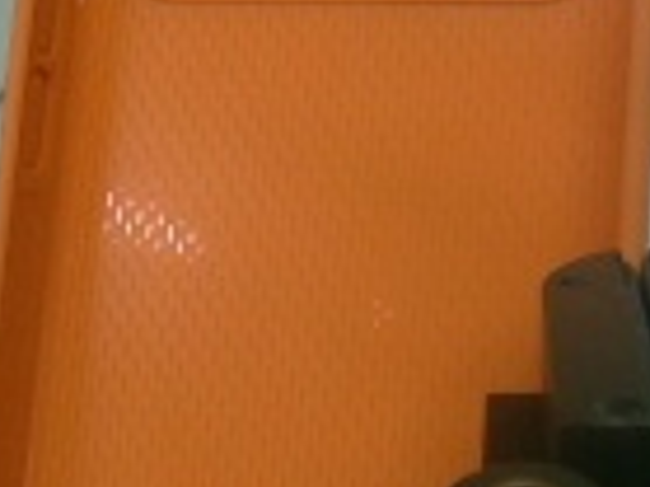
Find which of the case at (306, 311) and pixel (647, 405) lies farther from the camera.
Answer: the case at (306, 311)
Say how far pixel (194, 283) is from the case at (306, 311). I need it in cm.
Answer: 1.9 cm
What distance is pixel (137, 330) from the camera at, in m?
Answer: 0.160 m
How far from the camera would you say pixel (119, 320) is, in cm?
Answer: 16.1 cm
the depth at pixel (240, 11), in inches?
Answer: 6.7 in
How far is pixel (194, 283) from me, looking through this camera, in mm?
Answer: 159 mm
